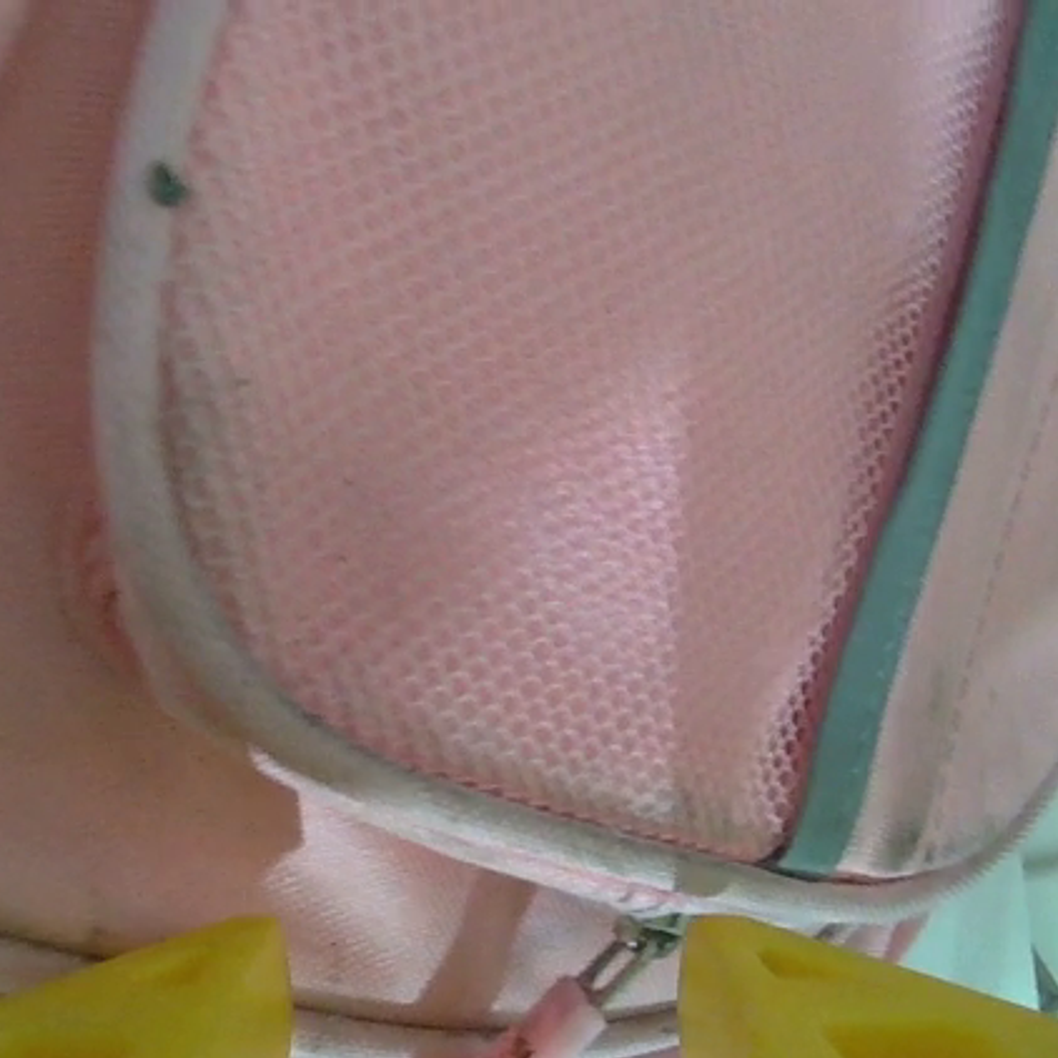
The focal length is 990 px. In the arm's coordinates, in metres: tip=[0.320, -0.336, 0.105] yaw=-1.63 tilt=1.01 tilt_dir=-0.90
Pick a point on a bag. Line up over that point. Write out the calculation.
Bag: at (452, 487)
Where the gripper would land: (352, 944)
Gap right in the picture ≈ -0.014 m (measured in the arm's xy plane; from this camera angle, the point appears right of the landing spot)
Gap up in the picture ≈ 0.042 m
Picture right, in the arm's axes = (cos(yaw), sin(yaw)) = (cos(-1.63), sin(-1.63)) = (-0.059, -0.998)
Picture up, in the arm's axes = (-sin(yaw), cos(yaw)) = (0.998, -0.059)
Move = gap right * picture right + gap up * picture up = -0.014 * (-0.059, -0.998) + 0.042 * (0.998, -0.059) = (0.043, 0.011) m
Target = tip + move = (0.320, -0.336) + (0.043, 0.011) = (0.363, -0.325) m
Length of the move = sqrt(0.043^2 + 0.011^2) = 0.044 m
Lined up before the move (within 0.02 m)? 0.044 >= 0.02, so no
